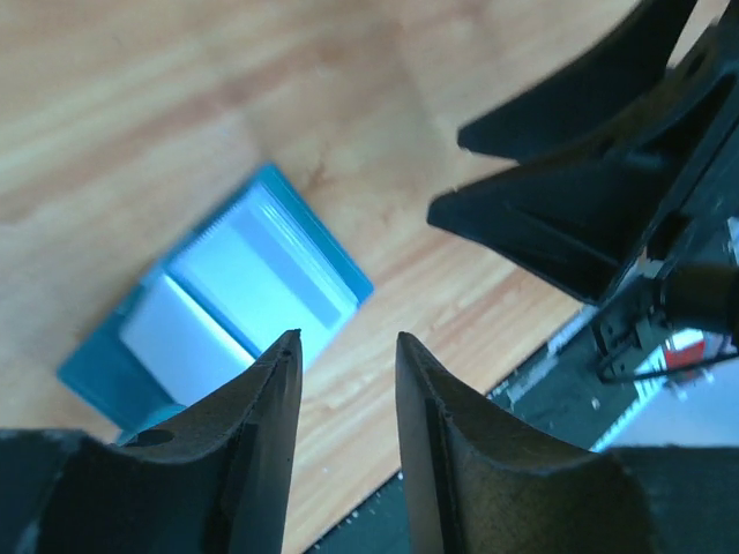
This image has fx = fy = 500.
(1) So how far away from us is the point at (333, 225) in this picture? Measure in inches.
Solution: It's roughly 12.1 in from the lens.
(2) Is the point at (568, 270) at less than 5 in from the camera?
Solution: nope
(3) I need the actual distance from the point at (419, 398) to the point at (337, 327), not the on-screen one. Measure in inches.
Solution: About 7.8 in.
(4) I want to know how far the point at (49, 208) is from the point at (297, 507). Measure in inches.
Solution: Just about 8.9 in.
(5) Which object has the greater depth, the point at (49, 208) or the point at (419, 398)?
Solution: The point at (49, 208).
